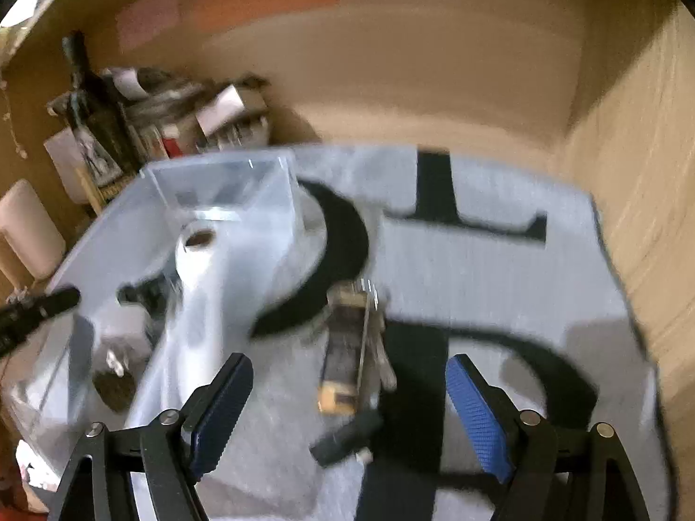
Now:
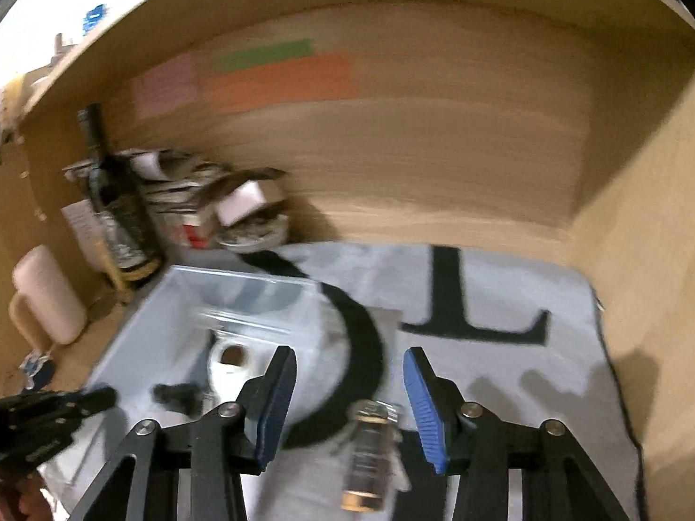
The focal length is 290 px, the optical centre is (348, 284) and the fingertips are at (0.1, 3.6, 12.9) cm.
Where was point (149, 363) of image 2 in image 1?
[116, 263]
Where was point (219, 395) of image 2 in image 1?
[183, 282]
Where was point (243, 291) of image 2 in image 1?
[218, 183]
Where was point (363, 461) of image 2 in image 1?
[342, 350]
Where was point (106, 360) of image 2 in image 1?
[70, 258]
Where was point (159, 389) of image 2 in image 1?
[124, 290]
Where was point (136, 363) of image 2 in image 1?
[102, 264]
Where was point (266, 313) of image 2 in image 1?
[240, 202]
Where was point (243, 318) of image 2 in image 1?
[216, 208]
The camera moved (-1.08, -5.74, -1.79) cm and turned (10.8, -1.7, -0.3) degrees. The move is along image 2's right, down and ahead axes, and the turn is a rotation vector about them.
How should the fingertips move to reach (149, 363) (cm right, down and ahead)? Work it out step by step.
Match in image 1: (116, 263)
Lens distortion: too large to triangulate
Estimated depth ≈ 23.2 cm
Right of the camera ≈ -19.9 cm
Down from the camera ≈ 7.9 cm
Offset = (right, down, depth) - fingertips = (-19.9, 7.9, 23.2) - (0.1, 3.6, 12.9) = (-20.0, 4.3, 10.3) cm
Between the fingers? no
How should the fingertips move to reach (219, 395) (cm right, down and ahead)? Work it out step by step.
Match in image 1: (183, 282)
Lens distortion: too large to triangulate
Estimated depth ≈ 21.5 cm
Right of the camera ≈ -10.9 cm
Down from the camera ≈ 9.4 cm
Offset = (right, down, depth) - fingertips = (-10.9, 9.4, 21.5) - (0.1, 3.6, 12.9) = (-11.0, 5.8, 8.6) cm
Between the fingers? no
